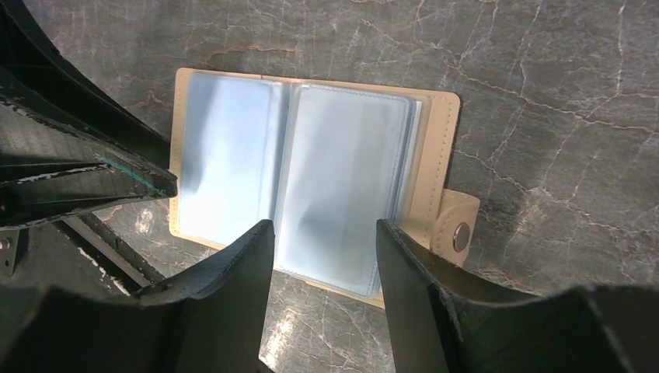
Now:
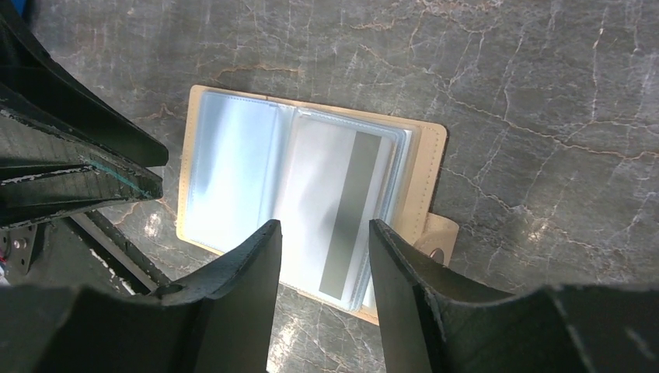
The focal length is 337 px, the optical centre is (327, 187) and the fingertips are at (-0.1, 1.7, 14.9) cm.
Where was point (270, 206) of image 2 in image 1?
[271, 194]
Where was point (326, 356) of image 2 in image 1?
[333, 351]
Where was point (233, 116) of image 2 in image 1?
[225, 98]
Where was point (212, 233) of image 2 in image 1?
[209, 227]
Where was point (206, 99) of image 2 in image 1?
[194, 82]
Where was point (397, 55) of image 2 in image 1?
[402, 30]
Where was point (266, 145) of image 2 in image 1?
[263, 128]
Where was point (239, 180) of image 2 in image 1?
[235, 168]
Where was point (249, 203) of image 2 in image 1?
[246, 192]
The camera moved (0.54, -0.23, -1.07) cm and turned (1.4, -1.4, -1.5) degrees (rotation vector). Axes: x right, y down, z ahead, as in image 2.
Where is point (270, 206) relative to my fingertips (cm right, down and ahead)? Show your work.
Same point in image 1: (271, 194)
Lens distortion: small
Without the rotation = (271, 194) rotated by (-1.4, 1.4, 1.5) degrees = (279, 201)
Disparity in x = 279 − 270 = 9 px, too small to triangulate
Estimated depth ≈ 18.9 cm
Right of the camera = (x − centre x) × depth / focal length = (270 − 327) × 18.9 / 337 = -3.2 cm
Down from the camera = (y − centre y) × depth / focal length = (206 − 187) × 18.9 / 337 = 1.1 cm
From the fingertips = (right, down, depth) − fingertips = (-3.2, 1.1, 18.9) − (-0.1, 1.7, 14.9) = (-3.1, -0.6, 4.0) cm
Between the fingers? no
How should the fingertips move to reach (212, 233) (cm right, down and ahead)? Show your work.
Same point in image 1: (209, 227)
Lens distortion: small
Without the rotation = (209, 227) rotated by (-1.4, 1.4, 1.5) degrees = (217, 232)
Disparity in x = 217 − 212 = 5 px, too small to triangulate
Estimated depth ≈ 21.3 cm
Right of the camera = (x − centre x) × depth / focal length = (212 − 327) × 21.3 / 337 = -7.3 cm
Down from the camera = (y − centre y) × depth / focal length = (233 − 187) × 21.3 / 337 = 2.9 cm
From the fingertips = (right, down, depth) − fingertips = (-7.3, 2.9, 21.3) − (-0.1, 1.7, 14.9) = (-7.2, 1.2, 6.4) cm
Between the fingers? no
